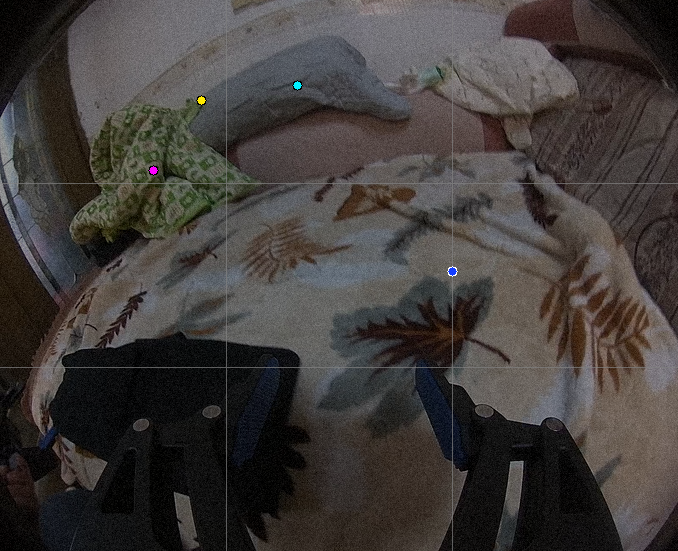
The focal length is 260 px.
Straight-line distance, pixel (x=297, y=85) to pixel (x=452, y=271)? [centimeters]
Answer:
54.2 cm
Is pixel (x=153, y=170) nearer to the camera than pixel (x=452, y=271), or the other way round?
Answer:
pixel (x=452, y=271)
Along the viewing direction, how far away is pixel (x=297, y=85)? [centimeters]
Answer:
45.2 cm
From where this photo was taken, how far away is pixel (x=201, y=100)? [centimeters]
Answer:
53.5 cm
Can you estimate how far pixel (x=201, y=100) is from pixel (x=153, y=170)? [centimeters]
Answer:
28.1 cm
